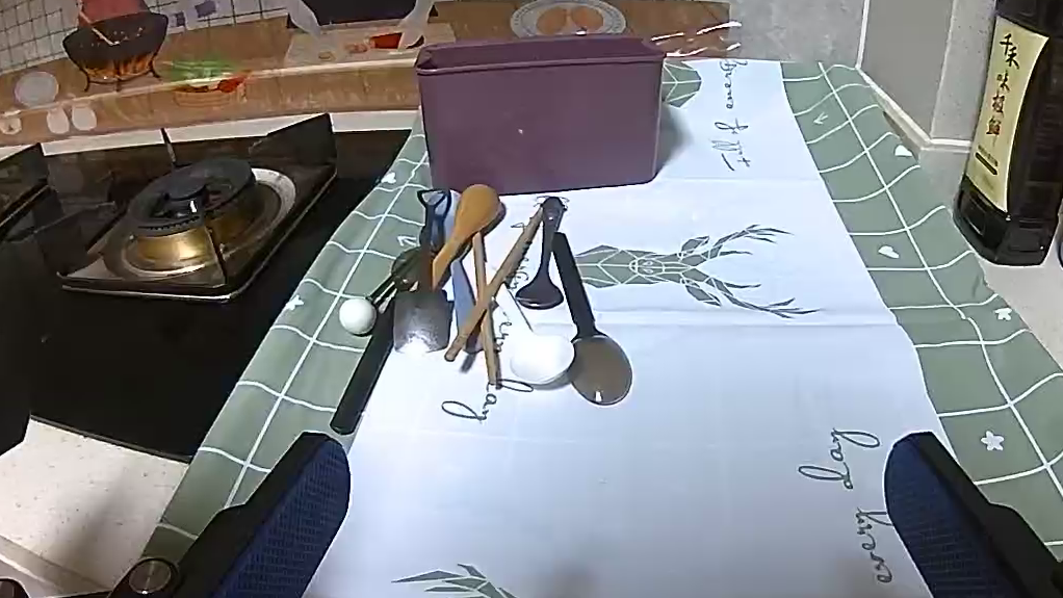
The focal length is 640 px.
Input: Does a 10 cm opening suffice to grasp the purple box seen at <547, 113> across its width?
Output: No.
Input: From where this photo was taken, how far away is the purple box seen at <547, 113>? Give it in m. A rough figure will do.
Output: 0.47 m.
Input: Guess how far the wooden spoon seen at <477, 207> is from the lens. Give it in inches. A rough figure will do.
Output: 18 in.
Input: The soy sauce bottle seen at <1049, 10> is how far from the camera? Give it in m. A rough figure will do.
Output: 0.33 m.
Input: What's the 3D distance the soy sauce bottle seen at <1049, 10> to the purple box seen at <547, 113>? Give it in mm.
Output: 369 mm.
